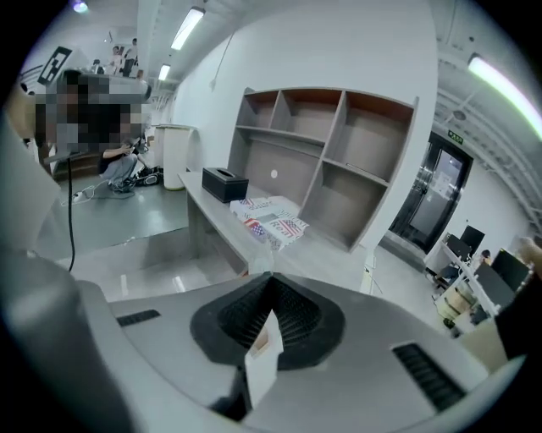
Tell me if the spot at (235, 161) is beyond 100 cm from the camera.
Nope
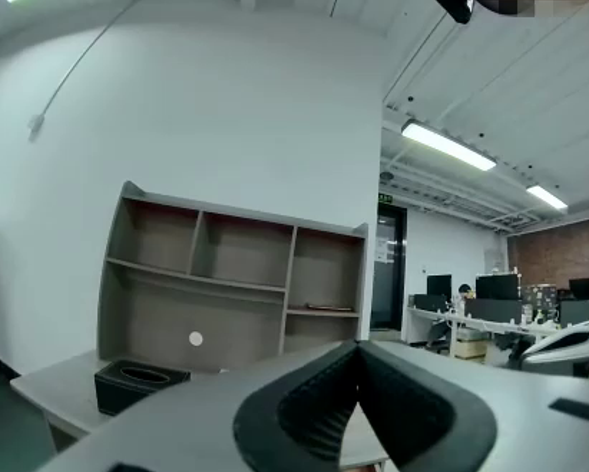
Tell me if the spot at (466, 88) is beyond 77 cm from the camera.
Yep
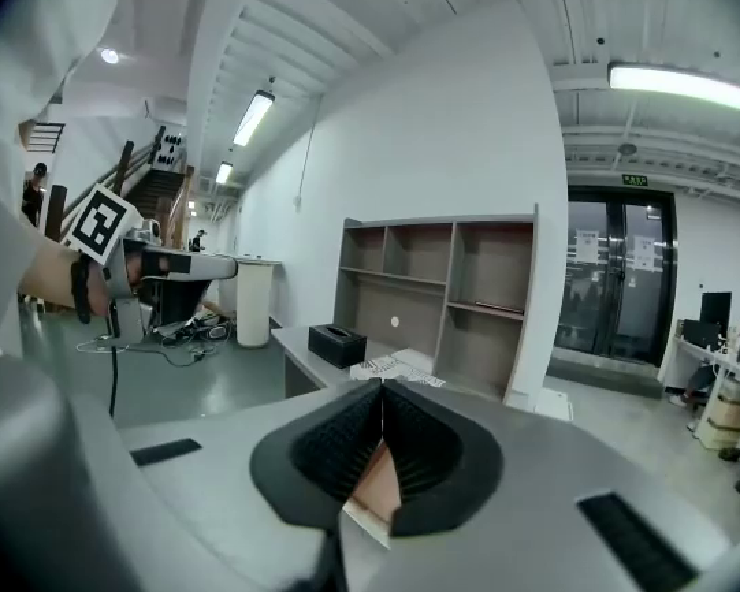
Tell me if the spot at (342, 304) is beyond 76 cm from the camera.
Yep
